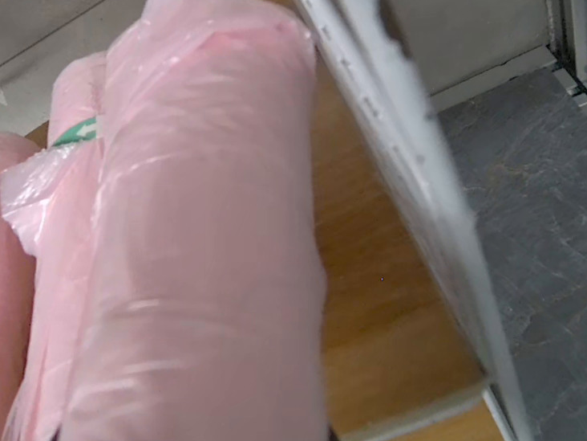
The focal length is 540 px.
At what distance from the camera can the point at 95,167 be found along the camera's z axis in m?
0.152

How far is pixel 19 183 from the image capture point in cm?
15.9

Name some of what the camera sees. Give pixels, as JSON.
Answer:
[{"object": "pink rolls", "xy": [185, 270]}]

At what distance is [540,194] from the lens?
421mm

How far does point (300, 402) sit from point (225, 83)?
0.057 metres

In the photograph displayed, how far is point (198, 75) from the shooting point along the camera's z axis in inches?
4.26

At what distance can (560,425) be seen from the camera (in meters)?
0.361

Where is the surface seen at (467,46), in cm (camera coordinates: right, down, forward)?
(14.0, -13.7, 46.1)

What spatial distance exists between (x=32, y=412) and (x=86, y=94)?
9.8 cm

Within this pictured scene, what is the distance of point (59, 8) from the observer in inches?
14.35

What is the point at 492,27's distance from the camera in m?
0.452

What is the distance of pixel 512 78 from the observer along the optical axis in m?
0.474

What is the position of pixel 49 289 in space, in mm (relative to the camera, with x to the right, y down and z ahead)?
(-68, 18, 143)

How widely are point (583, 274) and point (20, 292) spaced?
346mm

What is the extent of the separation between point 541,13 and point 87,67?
0.393 m
